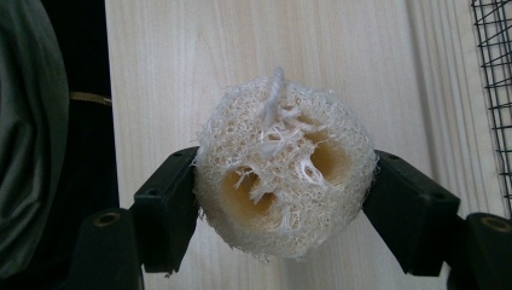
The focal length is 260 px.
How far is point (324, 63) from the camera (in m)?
0.174
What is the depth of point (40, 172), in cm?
26.1
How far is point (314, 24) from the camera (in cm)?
17.6
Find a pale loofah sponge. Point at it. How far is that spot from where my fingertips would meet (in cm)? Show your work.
Where the fingertips would meet: pixel (276, 160), depth ~ 11.2 cm
Pale loofah sponge: pixel (286, 160), depth ~ 7.9 cm
Forward = object depth - fingertip depth = 7.9 - 11.2 = -3.3 cm
Right of the fingertips ~ 0.0 cm
Down from the fingertips ~ -0.2 cm
Straight-line distance = sqrt(forward**2 + right**2 + down**2) = sqrt((-3.3)**2 + 0.0**2 + (-0.2)**2) = 3.3 cm
